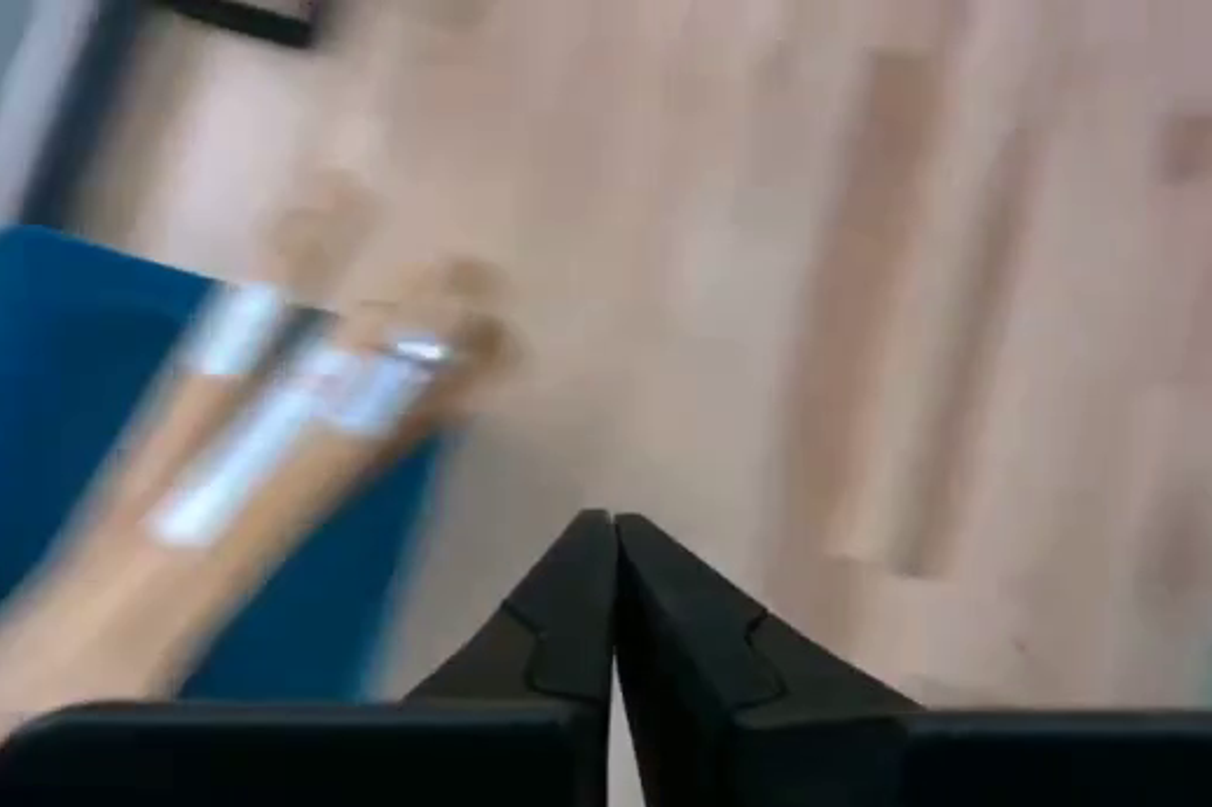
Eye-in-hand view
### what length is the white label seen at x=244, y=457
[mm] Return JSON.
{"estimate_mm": 89}

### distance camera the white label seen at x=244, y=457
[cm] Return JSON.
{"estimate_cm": 25.4}

